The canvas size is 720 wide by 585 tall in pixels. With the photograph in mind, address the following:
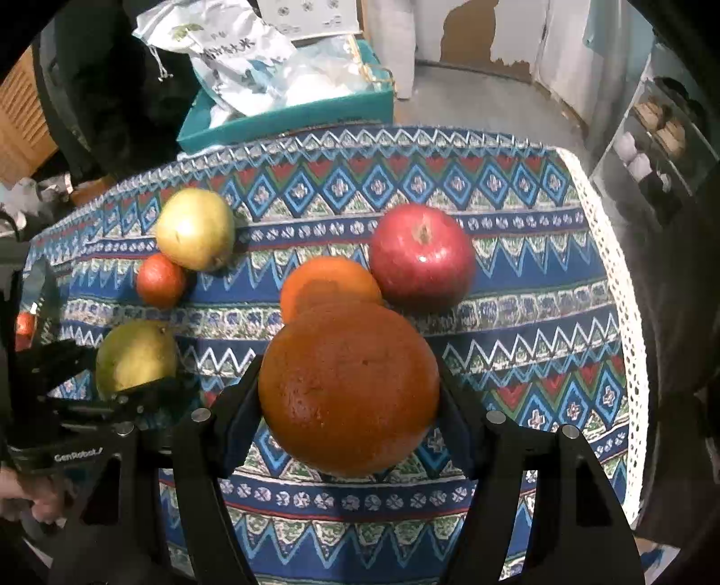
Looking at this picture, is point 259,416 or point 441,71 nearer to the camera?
point 259,416

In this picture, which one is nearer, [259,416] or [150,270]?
[259,416]

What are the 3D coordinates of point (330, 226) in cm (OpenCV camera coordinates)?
(-1.4, -5.4, 22.8)

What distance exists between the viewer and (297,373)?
0.081m

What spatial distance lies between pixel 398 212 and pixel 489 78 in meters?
1.531

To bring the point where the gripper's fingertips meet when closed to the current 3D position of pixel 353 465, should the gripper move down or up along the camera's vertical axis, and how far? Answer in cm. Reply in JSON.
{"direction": "down", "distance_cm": 1.9}

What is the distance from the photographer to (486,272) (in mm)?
196

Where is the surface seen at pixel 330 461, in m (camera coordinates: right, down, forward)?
(-0.005, 0.054, 0.076)

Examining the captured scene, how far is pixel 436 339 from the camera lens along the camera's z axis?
18.2 cm

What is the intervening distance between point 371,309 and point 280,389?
40mm

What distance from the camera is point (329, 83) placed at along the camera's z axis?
34.5 centimetres

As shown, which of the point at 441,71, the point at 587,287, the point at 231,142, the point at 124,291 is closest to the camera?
the point at 587,287

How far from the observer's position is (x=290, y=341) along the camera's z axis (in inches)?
3.56

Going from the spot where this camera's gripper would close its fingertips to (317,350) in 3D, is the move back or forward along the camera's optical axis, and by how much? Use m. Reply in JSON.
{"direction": "back", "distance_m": 0.046}

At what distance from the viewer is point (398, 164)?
23.2 centimetres

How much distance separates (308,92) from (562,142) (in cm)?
108.4

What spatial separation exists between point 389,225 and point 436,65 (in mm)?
1506

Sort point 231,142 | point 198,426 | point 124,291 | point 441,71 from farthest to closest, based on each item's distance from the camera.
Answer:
point 441,71
point 231,142
point 124,291
point 198,426

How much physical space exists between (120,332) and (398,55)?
1057 millimetres

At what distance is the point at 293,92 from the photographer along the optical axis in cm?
35.2

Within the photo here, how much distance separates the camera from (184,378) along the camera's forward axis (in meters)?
0.188

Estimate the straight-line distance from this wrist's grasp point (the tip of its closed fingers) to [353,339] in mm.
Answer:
50

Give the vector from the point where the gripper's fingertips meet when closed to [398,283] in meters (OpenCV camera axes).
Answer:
(0.027, -0.041, 0.029)

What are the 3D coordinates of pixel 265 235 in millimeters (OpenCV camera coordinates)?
(-72, -48, 231)

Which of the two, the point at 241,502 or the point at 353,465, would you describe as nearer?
the point at 353,465

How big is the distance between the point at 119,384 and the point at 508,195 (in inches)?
13.33

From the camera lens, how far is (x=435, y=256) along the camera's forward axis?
14.8 centimetres
